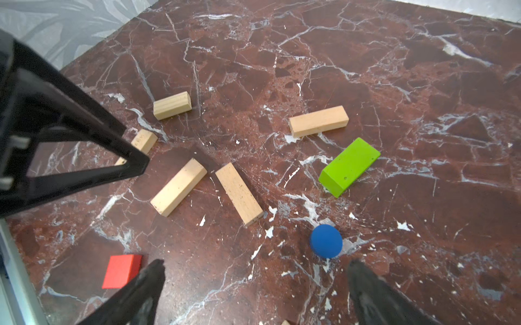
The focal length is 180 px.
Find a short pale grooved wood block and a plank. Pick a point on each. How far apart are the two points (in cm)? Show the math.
Short pale grooved wood block: pixel (171, 195), depth ≈ 23.3 cm
Plank: pixel (330, 119), depth ≈ 25.1 cm
Offset in the image plane ≈ 23.0 cm
Depth offset = 25.1 - 23.3 = 1.8 cm
Distance = sqrt(offset in the image plane^2 + depth offset^2) = sqrt(23.0^2 + 1.8^2) = 23.1 cm
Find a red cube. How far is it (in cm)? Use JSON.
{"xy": [123, 264], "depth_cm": 20.4}
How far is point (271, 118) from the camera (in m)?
0.283
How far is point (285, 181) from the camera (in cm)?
23.7
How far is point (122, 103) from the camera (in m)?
0.347
